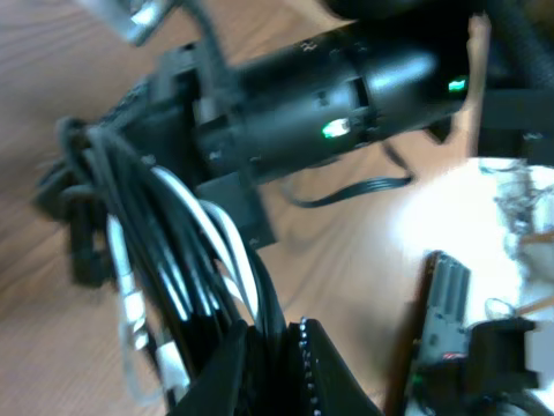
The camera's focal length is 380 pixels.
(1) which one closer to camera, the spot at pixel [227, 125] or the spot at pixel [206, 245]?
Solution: The nearer to the camera, of the spot at pixel [227, 125] and the spot at pixel [206, 245], is the spot at pixel [206, 245].
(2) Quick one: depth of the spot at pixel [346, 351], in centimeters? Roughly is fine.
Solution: The spot at pixel [346, 351] is at a depth of 43 cm.
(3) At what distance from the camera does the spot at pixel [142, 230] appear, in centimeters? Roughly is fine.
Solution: The camera's distance to the spot at pixel [142, 230] comes out to 11 cm.
